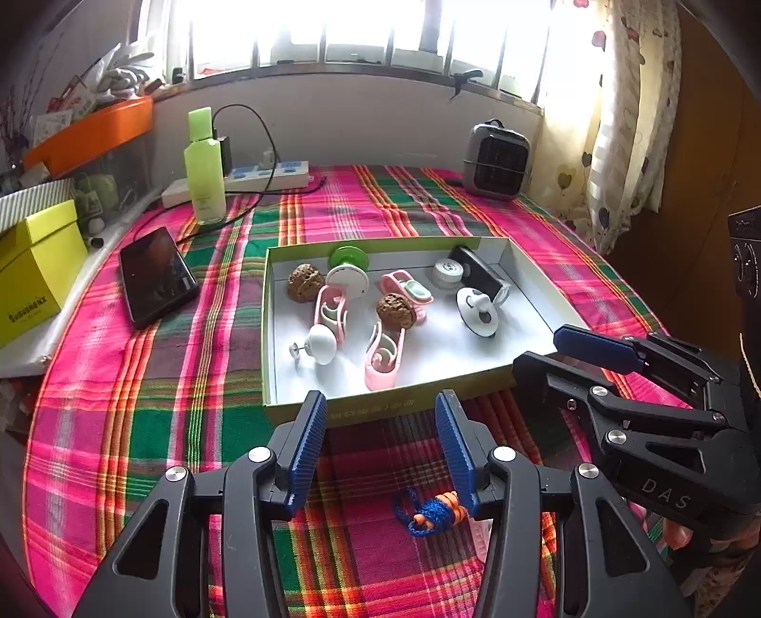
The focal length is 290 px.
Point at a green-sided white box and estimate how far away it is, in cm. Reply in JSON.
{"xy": [442, 355], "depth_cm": 21.1}
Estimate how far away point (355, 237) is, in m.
0.31
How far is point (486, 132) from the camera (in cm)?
38.7
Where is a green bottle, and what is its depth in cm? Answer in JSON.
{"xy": [204, 153], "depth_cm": 26.0}
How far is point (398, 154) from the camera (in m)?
0.59
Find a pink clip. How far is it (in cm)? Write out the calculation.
Position in the image: (384, 355)
Endpoints: (365, 354), (400, 360)
Size in the image = √((400 - 365)² + (360 - 354)²) = 36 px
Actual size ≈ 2.3 cm
Depth = focal length × actual size / size in the image = 290 × 2.3 / 36 = 18.5 cm
